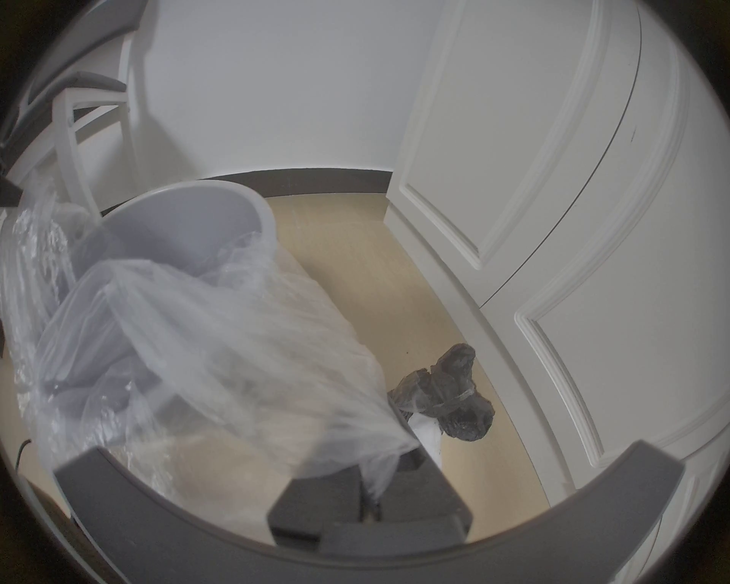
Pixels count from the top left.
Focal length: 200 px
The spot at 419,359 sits 34.4cm from the camera.
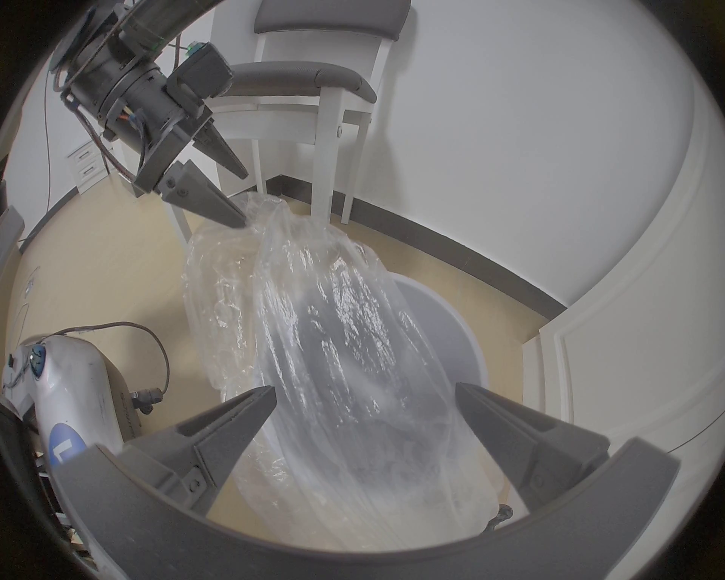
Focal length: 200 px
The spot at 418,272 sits 61.9cm from the camera.
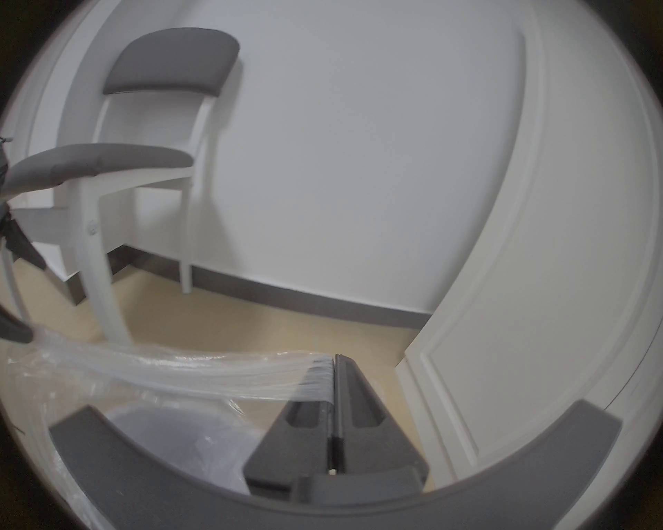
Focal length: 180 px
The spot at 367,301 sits 64.9cm from the camera.
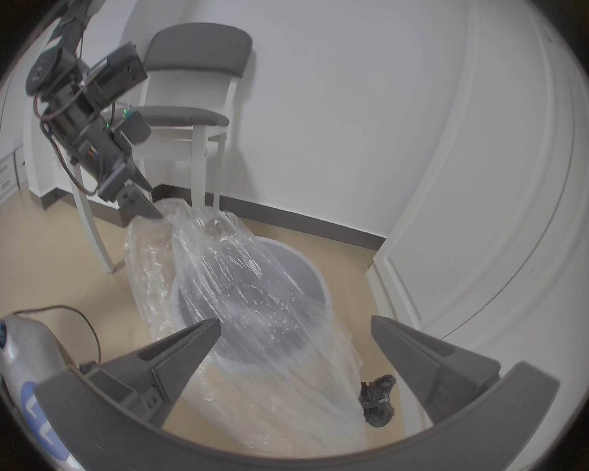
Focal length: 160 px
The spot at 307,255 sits 69.1cm from the camera.
